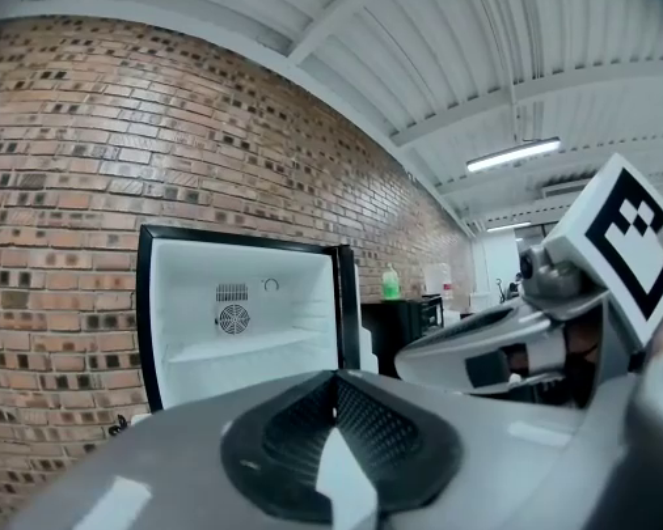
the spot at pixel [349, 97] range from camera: 151.5 cm
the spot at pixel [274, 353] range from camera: 55.9 cm
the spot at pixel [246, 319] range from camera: 51.4 cm
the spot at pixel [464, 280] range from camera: 378.6 cm
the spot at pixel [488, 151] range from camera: 217.1 cm
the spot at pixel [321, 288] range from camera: 49.6 cm
